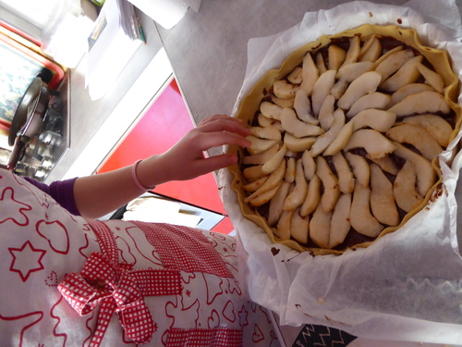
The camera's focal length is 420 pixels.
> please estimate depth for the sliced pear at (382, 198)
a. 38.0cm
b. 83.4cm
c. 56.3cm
c
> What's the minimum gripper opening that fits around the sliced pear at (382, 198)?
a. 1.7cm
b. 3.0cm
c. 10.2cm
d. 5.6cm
b
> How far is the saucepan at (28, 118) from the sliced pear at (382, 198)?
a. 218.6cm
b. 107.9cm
b
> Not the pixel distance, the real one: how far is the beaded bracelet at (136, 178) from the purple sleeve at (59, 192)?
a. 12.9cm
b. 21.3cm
a
